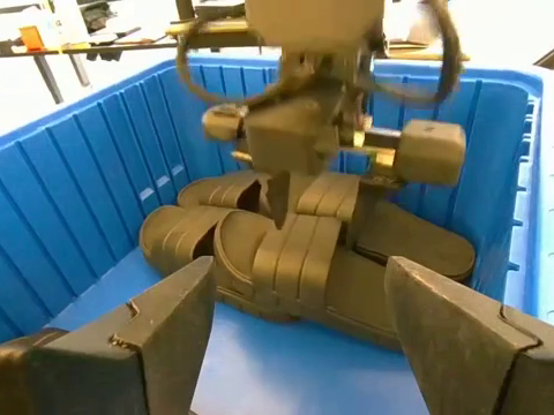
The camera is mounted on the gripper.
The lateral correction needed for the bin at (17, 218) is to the left.
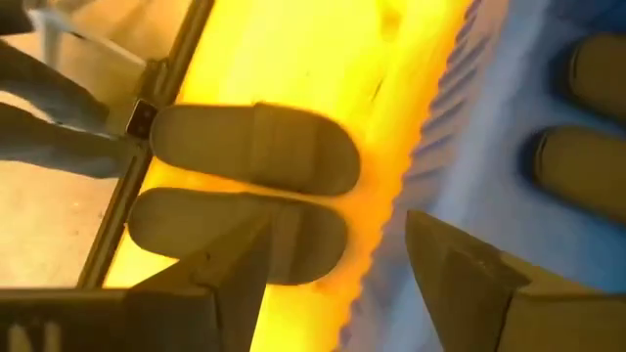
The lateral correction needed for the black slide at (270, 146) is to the left.
